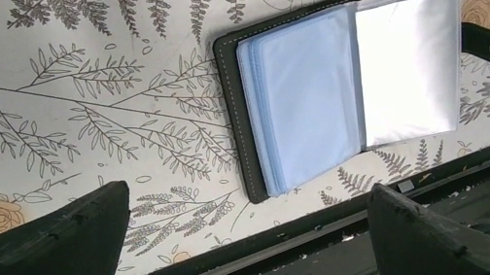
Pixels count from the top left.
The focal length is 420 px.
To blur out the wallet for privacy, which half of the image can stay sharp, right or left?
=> left
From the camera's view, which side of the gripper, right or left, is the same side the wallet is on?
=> right
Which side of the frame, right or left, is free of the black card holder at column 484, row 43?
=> left
